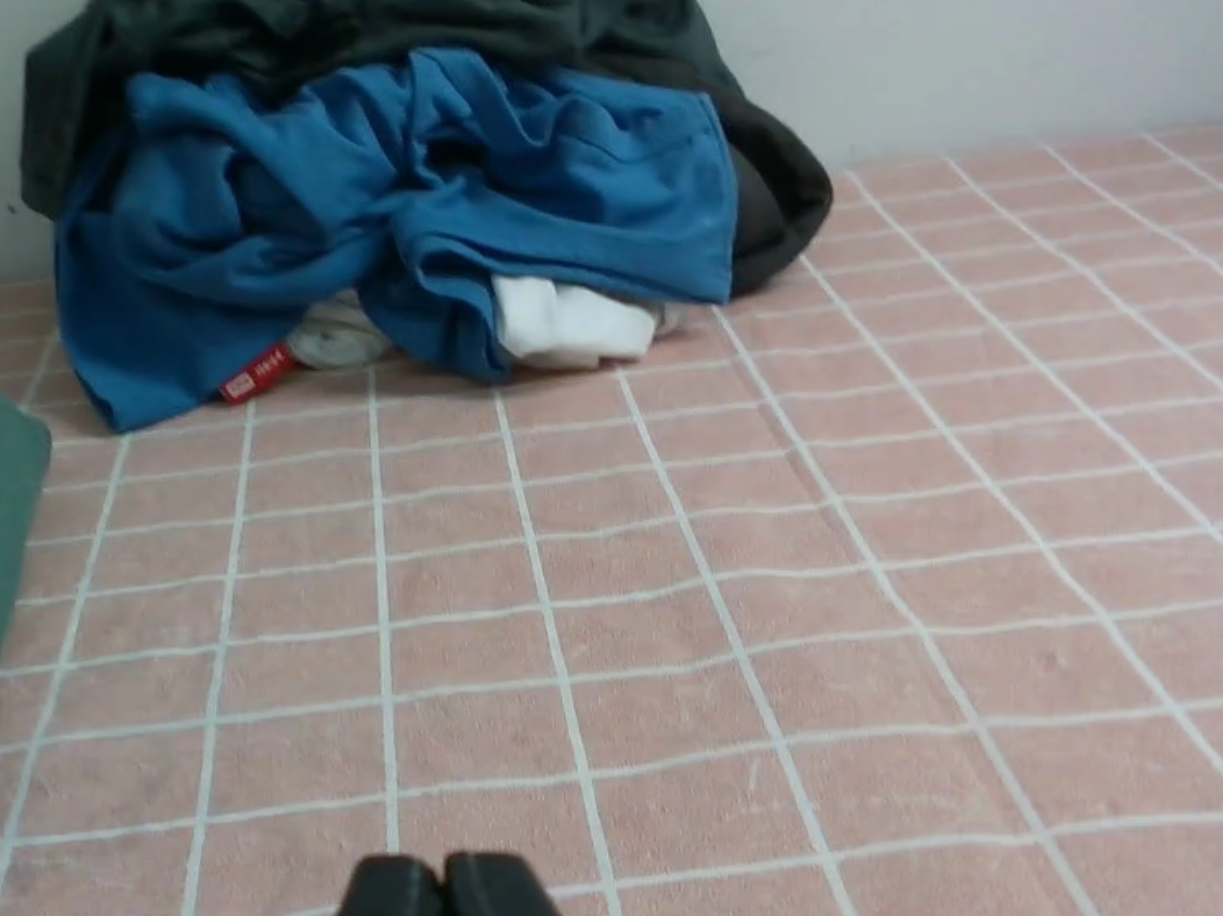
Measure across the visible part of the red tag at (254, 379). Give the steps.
Real span ≈ 3.2 cm
Edge pixels: (227, 401), (290, 351)
Apparent span = √((290 - 227)² + (401 - 351)²) = 80 px
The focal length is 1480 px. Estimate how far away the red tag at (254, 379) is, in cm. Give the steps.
Distance from the camera = focal length · real span / apparent span = 1480 · 3.2 / 80 = 59.2 cm
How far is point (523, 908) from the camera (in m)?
0.103
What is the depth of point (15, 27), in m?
0.690
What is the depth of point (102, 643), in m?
0.448
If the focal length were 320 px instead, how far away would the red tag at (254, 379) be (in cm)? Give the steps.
Distance from the camera = focal length · real span / apparent span = 320 · 3.2 / 80 = 12.8 cm
